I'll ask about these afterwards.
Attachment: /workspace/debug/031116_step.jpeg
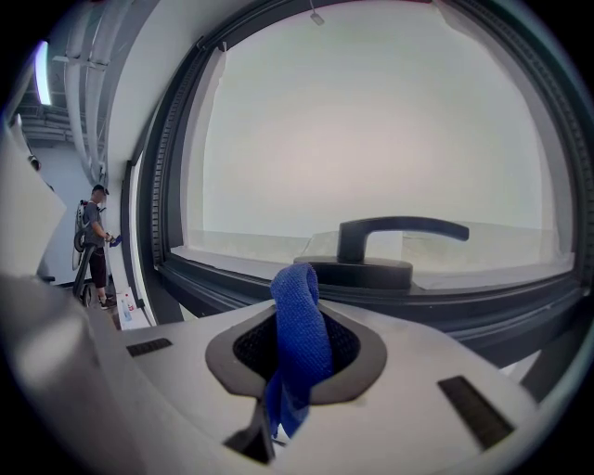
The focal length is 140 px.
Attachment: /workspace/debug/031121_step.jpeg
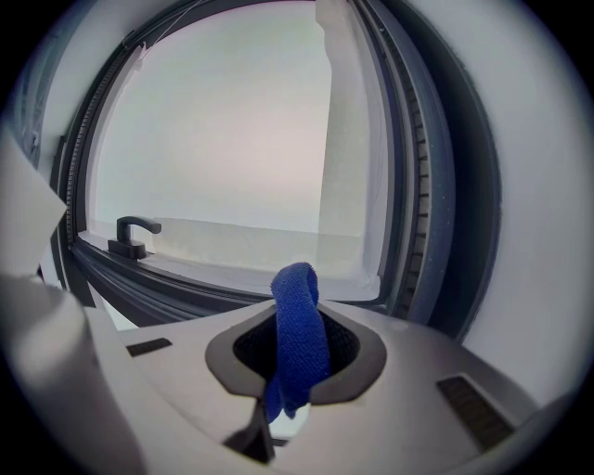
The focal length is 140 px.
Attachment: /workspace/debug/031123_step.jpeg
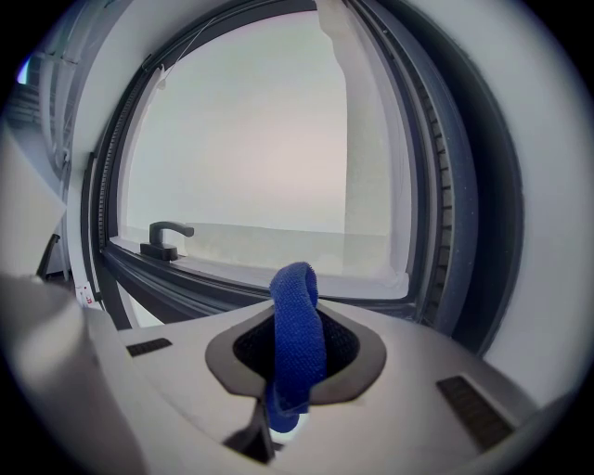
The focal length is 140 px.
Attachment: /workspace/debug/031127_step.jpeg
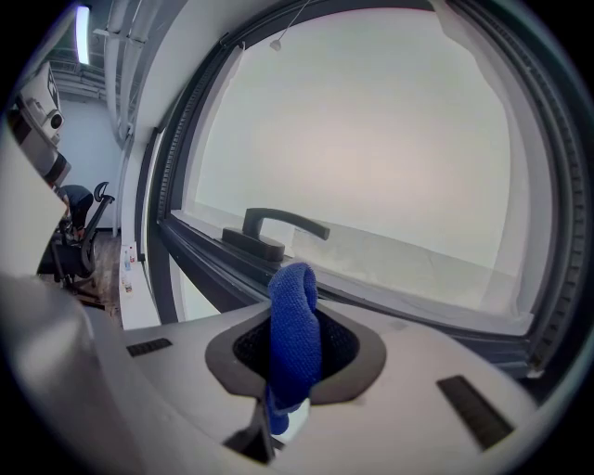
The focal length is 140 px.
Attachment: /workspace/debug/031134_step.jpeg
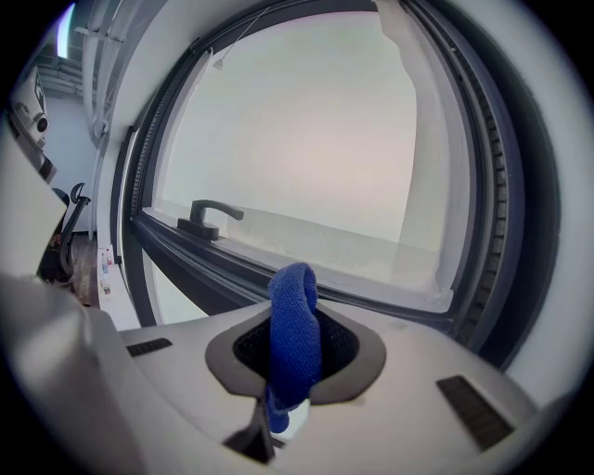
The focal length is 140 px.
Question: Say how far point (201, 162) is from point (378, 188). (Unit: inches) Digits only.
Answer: 13.7

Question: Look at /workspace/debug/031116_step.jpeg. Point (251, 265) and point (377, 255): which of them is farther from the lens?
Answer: point (251, 265)

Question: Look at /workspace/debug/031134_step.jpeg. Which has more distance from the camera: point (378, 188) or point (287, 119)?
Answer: point (287, 119)

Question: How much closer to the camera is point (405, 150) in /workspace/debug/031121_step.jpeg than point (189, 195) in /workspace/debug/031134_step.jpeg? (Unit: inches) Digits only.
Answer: 7.5

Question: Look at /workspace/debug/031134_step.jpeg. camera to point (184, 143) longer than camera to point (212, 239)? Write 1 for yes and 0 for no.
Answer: 1

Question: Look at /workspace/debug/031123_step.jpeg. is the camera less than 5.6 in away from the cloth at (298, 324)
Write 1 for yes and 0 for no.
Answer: 1

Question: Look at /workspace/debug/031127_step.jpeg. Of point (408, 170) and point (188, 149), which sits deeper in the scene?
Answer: point (188, 149)

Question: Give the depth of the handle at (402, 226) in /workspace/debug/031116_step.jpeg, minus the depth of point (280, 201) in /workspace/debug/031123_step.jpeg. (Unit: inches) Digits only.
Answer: -2.4

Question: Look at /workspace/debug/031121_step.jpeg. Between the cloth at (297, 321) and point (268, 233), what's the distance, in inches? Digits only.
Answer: 4.3

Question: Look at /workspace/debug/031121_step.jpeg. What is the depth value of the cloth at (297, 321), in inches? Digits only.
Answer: 2.6

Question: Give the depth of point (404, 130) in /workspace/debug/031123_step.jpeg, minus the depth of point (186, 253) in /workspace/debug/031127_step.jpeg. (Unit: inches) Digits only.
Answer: -4.2

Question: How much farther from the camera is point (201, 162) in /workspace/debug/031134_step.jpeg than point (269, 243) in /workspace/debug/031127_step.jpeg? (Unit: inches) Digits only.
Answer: 3.2

